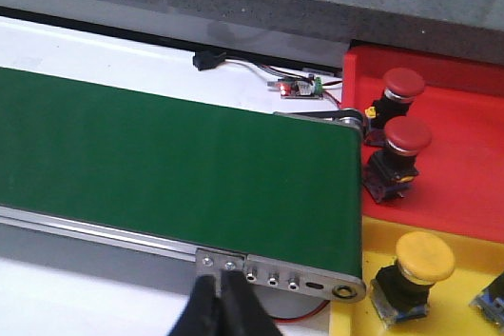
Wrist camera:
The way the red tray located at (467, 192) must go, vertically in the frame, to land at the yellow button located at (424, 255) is down.
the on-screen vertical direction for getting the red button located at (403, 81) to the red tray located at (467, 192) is down
